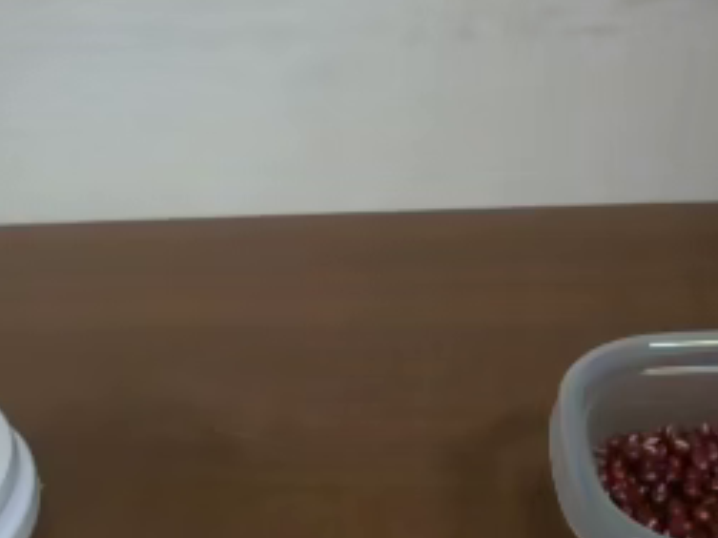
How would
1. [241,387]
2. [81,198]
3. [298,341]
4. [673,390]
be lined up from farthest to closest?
[81,198] → [298,341] → [241,387] → [673,390]

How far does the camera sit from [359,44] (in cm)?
58.2

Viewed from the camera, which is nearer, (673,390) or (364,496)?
(673,390)

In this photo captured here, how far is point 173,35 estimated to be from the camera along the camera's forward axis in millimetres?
591

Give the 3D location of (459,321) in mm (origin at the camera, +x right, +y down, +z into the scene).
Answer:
(52, 28, 494)

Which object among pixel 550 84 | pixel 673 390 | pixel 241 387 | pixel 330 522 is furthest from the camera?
pixel 550 84

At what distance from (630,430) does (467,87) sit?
314 mm

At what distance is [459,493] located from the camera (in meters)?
0.374

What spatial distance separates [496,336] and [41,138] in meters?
0.350

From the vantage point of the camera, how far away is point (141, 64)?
601 millimetres

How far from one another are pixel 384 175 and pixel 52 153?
23.1 cm

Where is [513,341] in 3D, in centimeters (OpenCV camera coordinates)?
(7.7, 3.7, 47.3)

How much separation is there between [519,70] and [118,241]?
0.282 metres

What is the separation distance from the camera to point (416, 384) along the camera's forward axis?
44.4 centimetres

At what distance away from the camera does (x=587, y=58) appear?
573mm

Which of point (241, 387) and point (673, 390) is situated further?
point (241, 387)

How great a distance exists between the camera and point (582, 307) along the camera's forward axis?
1.642 ft

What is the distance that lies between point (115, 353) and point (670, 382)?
29.0 cm

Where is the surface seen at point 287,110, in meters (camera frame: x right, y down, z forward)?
(-0.047, -0.103, 0.606)

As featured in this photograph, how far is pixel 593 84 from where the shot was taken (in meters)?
0.580

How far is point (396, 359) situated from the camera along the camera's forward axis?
0.466 metres

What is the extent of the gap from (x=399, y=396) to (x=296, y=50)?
255 millimetres

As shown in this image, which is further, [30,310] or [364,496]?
[30,310]
